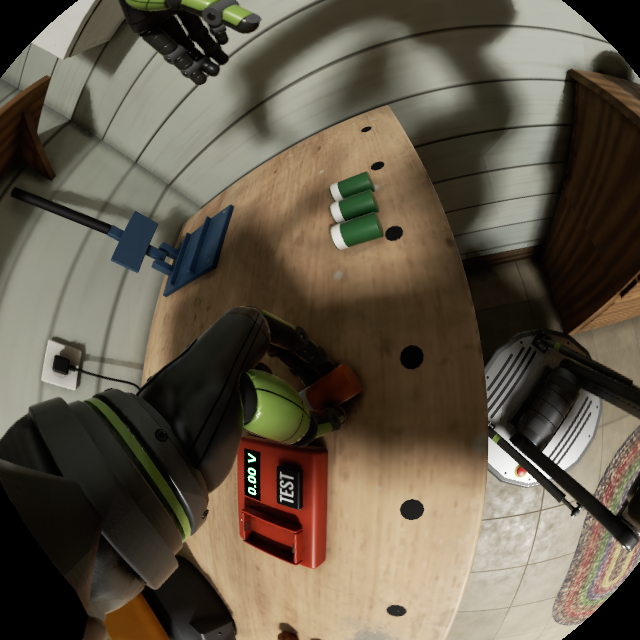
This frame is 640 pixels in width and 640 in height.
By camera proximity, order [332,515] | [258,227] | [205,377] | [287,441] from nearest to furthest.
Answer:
[205,377]
[287,441]
[332,515]
[258,227]

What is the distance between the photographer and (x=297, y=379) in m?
0.222

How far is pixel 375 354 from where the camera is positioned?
0.190 metres

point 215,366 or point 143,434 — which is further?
point 215,366

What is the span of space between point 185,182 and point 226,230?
37.1 cm

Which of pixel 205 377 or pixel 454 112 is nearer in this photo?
pixel 205 377

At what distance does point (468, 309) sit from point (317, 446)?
0.537ft

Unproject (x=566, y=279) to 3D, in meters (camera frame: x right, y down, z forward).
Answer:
(0.939, -0.154, 0.567)

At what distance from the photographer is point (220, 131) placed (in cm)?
42.7

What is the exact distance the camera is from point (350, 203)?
0.225m

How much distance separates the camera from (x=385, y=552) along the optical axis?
12.4 centimetres

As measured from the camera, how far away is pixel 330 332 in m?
0.219

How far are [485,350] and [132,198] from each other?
1331 millimetres

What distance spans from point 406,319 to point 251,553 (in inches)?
12.05

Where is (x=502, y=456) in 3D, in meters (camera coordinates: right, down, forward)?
(0.554, 0.415, 0.503)

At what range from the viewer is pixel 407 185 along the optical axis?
0.225 m

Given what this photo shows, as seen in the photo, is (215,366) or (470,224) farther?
(470,224)

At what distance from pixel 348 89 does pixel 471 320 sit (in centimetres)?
52.3

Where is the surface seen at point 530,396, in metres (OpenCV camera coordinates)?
(0.613, 0.223, 0.490)

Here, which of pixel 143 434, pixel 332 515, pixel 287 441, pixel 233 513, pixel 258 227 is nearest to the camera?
pixel 143 434

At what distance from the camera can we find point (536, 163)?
39.3 cm

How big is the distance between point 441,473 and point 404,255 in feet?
0.596

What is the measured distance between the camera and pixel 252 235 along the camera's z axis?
34.7 centimetres
